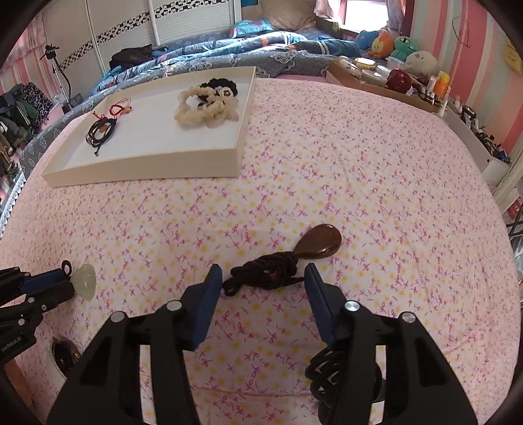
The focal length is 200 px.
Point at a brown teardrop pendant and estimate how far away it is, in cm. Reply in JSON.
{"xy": [320, 242], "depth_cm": 13.8}
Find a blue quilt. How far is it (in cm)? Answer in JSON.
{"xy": [228, 49], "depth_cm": 89.3}
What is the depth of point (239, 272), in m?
0.124
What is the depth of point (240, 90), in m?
0.281
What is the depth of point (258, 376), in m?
0.096
